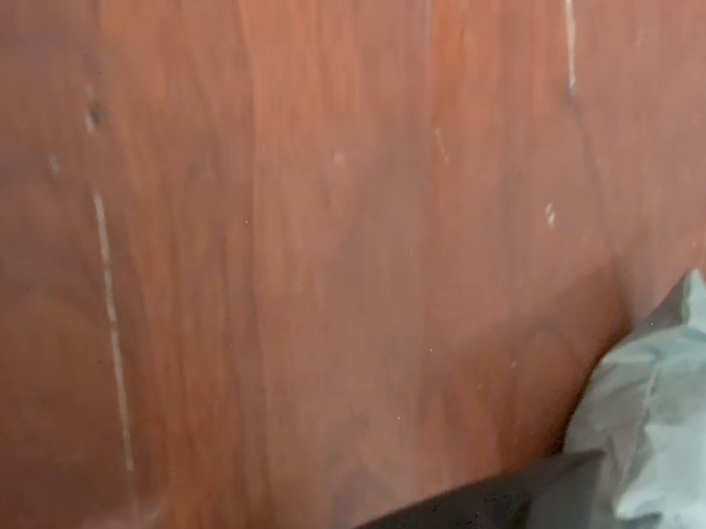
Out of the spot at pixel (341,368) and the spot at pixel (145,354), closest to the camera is the spot at pixel (145,354).
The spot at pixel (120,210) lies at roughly 9.1 centimeters from the camera.
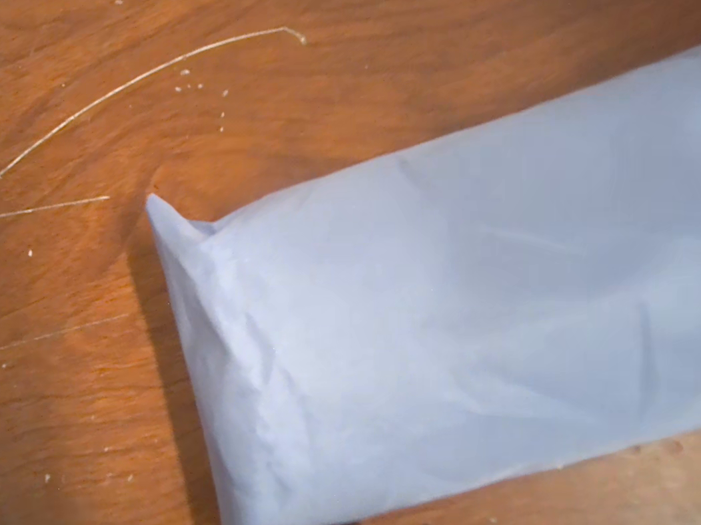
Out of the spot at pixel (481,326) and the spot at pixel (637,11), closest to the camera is the spot at pixel (481,326).
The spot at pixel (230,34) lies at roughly 15.2 centimeters from the camera.
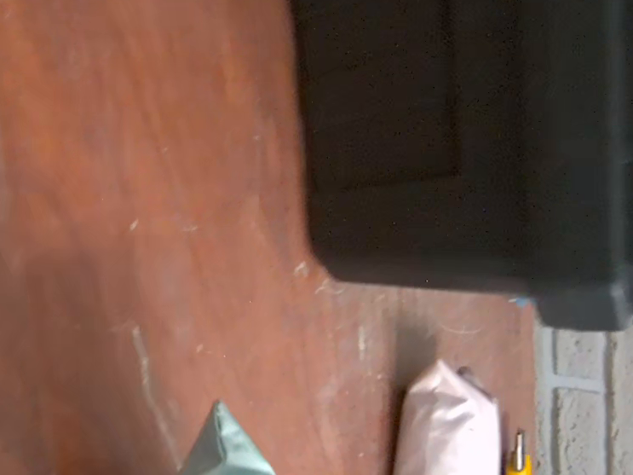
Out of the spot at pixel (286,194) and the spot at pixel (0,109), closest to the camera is the spot at pixel (0,109).
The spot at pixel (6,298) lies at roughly 13.3 centimeters from the camera.
